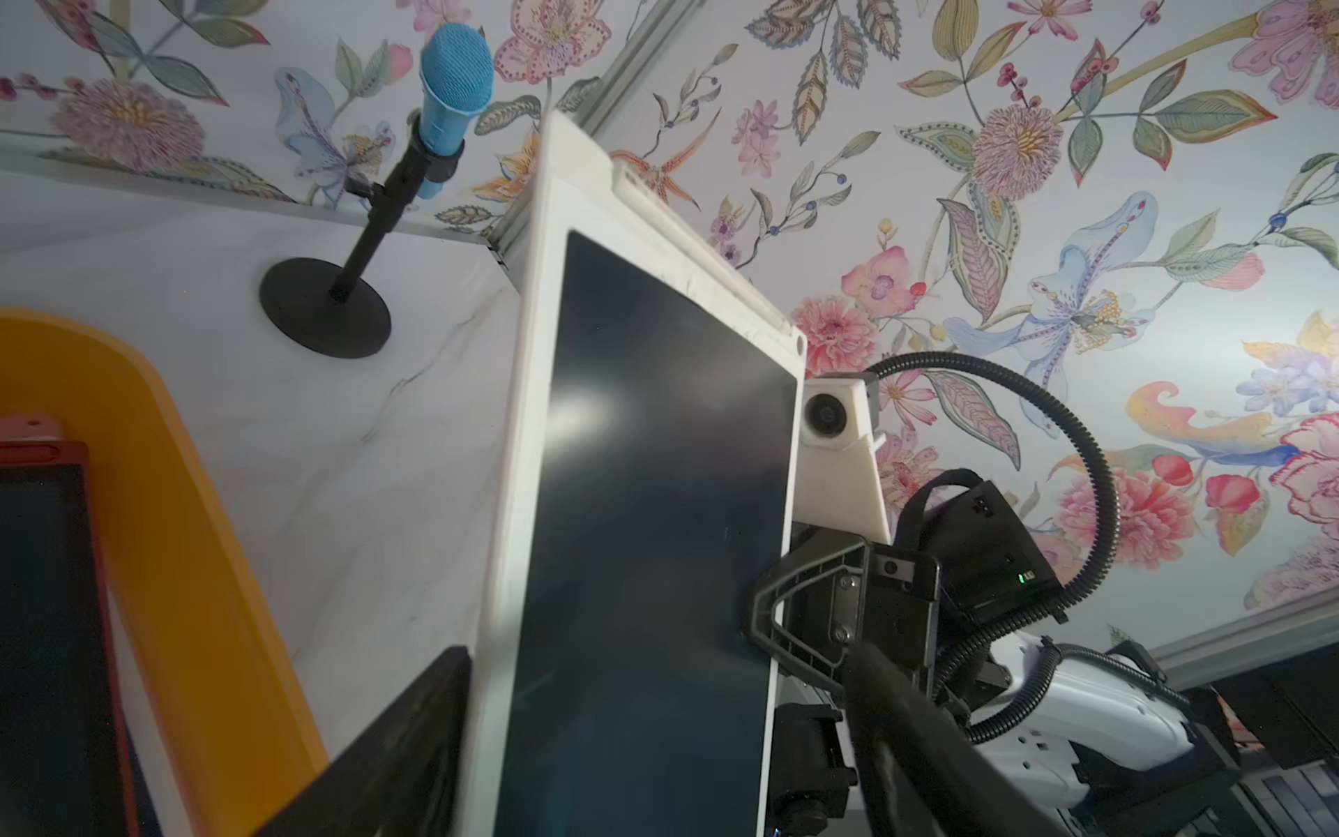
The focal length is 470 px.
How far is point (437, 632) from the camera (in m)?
0.379
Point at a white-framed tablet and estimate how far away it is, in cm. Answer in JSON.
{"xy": [625, 687], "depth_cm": 11.9}
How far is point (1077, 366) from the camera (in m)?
0.574
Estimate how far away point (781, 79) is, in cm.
64.5
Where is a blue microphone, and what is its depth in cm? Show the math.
Pixel: (453, 62)
Opposite edges: (424, 89), (492, 90)
Size in pixels = √((492 − 424)² + (90 − 89)²) = 68 px
Actual size ≈ 4.5 cm
Distance from the camera = focal length × actual size ÷ size in pixels = 470 × 4.5 ÷ 68 = 31.1 cm
